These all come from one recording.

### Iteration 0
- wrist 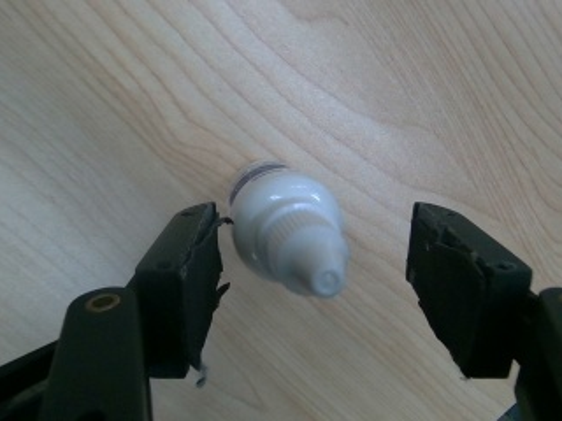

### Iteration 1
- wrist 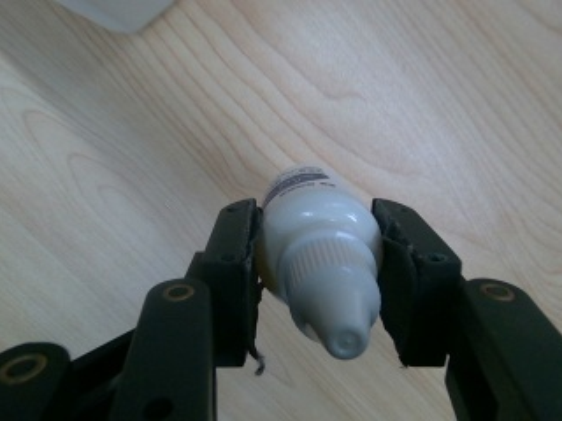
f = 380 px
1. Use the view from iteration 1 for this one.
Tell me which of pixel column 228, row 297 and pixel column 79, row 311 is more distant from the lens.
pixel column 79, row 311
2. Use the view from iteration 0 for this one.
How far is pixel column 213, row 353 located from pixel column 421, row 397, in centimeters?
10.2 cm
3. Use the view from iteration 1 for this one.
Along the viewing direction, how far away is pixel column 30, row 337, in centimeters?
21.2 cm
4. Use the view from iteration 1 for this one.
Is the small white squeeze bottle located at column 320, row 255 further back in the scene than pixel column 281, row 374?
no
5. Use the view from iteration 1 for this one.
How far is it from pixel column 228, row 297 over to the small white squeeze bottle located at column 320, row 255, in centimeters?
2.1 cm
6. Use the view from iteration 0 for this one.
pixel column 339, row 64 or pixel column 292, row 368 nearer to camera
pixel column 339, row 64
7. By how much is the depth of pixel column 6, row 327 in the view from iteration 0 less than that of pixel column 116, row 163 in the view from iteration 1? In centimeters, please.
5.2 cm
